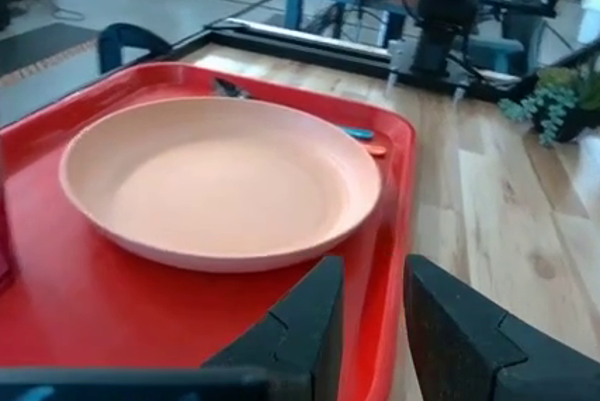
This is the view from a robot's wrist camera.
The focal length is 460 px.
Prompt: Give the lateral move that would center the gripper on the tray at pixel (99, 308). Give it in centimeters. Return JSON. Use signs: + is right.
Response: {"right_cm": -15.8}

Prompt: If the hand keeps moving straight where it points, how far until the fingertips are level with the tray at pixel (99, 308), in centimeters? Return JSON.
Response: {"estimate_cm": 14.1}

